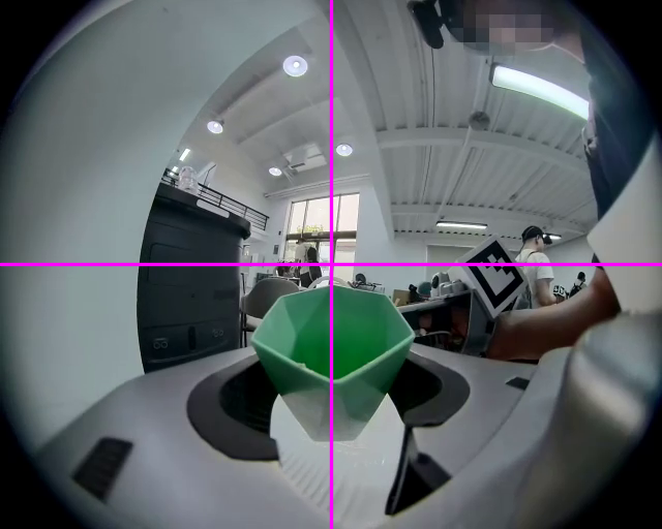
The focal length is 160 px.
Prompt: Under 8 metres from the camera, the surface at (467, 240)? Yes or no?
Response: yes

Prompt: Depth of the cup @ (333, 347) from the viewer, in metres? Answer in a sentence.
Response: The camera is separated from the cup @ (333, 347) by 0.1 metres.

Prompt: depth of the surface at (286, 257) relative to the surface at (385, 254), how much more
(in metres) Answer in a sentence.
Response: The depth of the surface at (286, 257) exceeds that of the surface at (385, 254) by 1.5 metres.

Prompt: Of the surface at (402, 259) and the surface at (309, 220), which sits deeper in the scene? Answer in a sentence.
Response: Ranking the surface at (402, 259) and the surface at (309, 220) by depth, the farther comes out as the surface at (309, 220).

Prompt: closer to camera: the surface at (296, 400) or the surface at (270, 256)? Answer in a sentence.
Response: Between the surface at (296, 400) and the surface at (270, 256), the one closer to the camera is the surface at (296, 400).

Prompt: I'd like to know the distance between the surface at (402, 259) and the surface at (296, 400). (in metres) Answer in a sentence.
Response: From the surface at (402, 259) to the surface at (296, 400) it is 5.0 metres.

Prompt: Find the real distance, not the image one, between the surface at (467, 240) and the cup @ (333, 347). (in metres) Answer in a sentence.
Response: The surface at (467, 240) and the cup @ (333, 347) are 5.6 metres apart.

